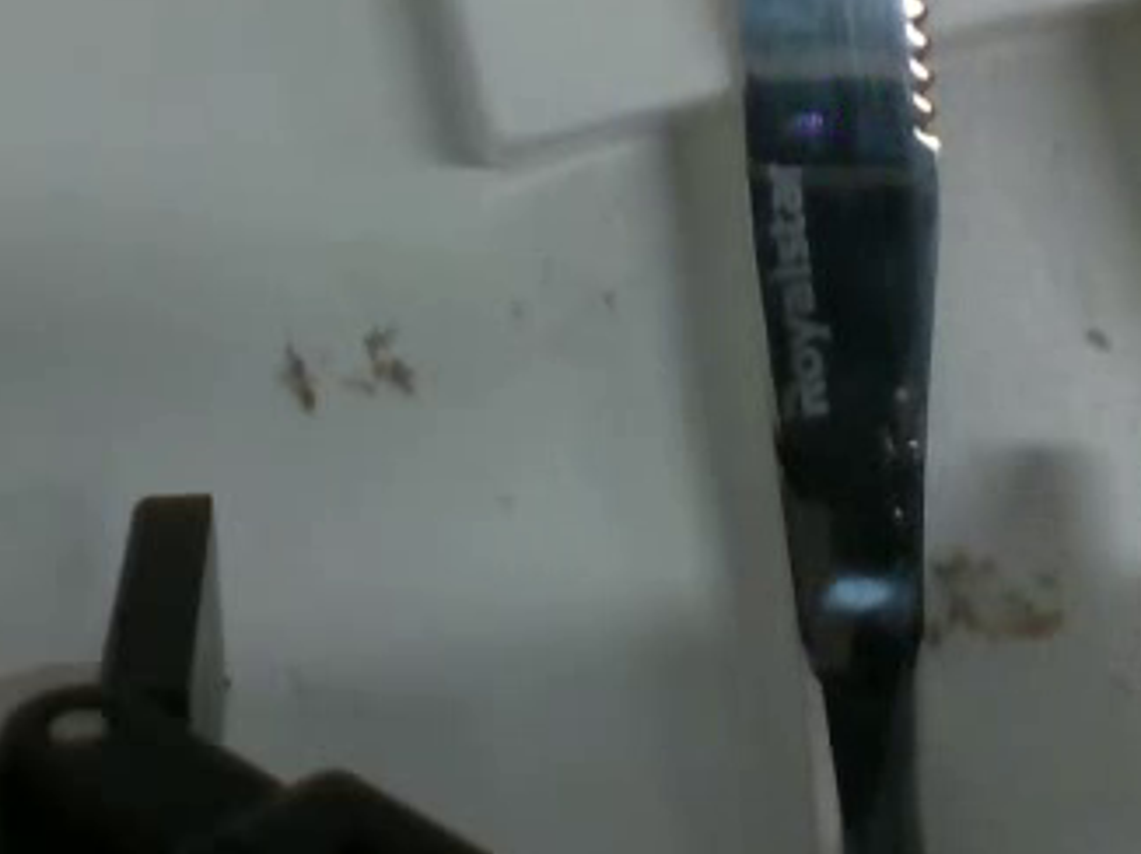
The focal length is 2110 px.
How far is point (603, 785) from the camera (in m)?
0.216
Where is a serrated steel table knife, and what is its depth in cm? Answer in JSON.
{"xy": [824, 159], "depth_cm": 20.0}
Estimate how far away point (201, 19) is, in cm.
22.0
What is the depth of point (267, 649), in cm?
21.9
